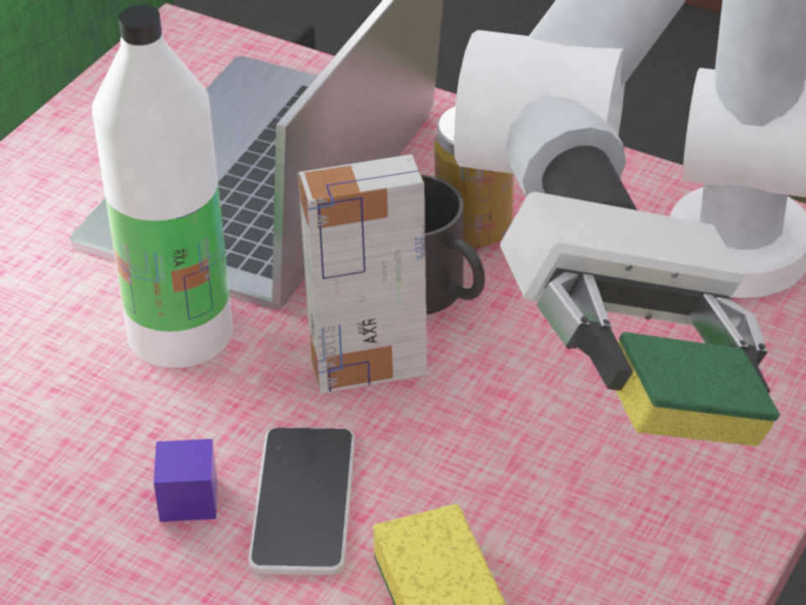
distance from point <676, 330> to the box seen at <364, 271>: 1 foot
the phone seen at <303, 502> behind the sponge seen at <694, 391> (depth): 1 foot
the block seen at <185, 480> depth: 5 feet
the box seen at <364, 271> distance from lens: 5 feet
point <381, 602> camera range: 5 feet
